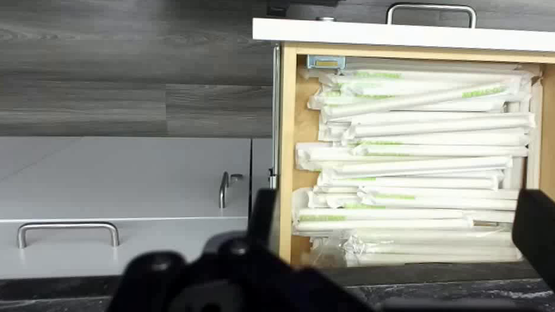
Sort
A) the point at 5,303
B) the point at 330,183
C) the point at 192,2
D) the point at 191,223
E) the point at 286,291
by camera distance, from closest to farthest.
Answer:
the point at 286,291 → the point at 5,303 → the point at 330,183 → the point at 191,223 → the point at 192,2

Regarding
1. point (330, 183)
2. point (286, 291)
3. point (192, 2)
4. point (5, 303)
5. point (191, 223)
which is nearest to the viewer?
point (286, 291)

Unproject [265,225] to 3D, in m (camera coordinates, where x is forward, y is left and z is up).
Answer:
(0.129, 0.003, -0.020)

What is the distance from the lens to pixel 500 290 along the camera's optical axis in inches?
17.28

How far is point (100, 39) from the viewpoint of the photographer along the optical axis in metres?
1.229

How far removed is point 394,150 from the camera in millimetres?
523

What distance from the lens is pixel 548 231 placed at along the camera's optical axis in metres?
0.130

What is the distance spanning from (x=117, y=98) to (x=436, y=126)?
0.987 metres

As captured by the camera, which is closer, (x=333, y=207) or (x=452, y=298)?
(x=452, y=298)

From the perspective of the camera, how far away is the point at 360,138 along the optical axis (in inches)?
20.56

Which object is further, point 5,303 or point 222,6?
point 222,6

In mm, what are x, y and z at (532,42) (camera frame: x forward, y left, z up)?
(429, -260, 116)

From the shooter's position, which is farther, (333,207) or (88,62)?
(88,62)

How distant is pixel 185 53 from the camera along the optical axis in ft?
4.081

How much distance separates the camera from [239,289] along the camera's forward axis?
10.7 centimetres

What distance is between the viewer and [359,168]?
1.715 feet

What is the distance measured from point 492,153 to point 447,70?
4.73 inches

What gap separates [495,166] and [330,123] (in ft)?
0.708

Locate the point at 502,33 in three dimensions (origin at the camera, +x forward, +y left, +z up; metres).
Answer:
(0.425, -0.227, 0.124)

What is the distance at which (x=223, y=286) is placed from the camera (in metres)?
0.112

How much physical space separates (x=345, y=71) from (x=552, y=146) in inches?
10.36

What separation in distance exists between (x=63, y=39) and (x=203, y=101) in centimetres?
39.5

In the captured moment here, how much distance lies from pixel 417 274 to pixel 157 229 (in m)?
0.402
